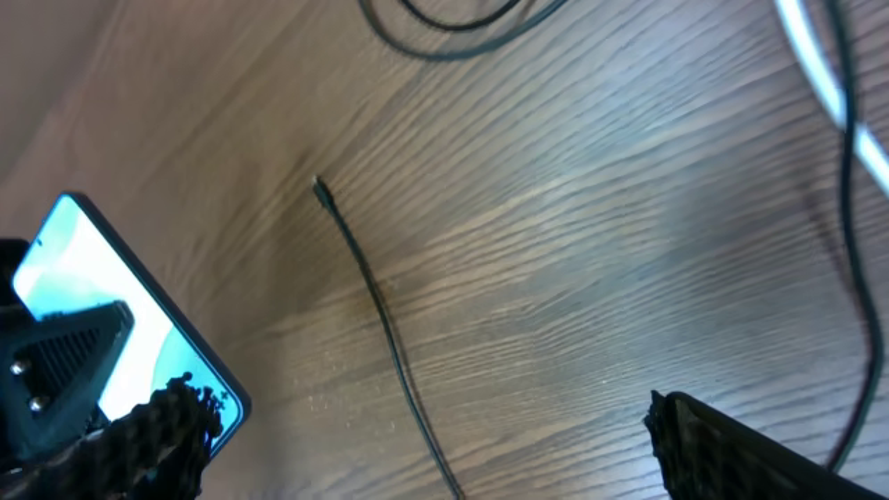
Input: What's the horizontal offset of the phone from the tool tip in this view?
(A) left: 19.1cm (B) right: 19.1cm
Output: A
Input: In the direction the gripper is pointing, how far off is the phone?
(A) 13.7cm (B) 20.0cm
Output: A
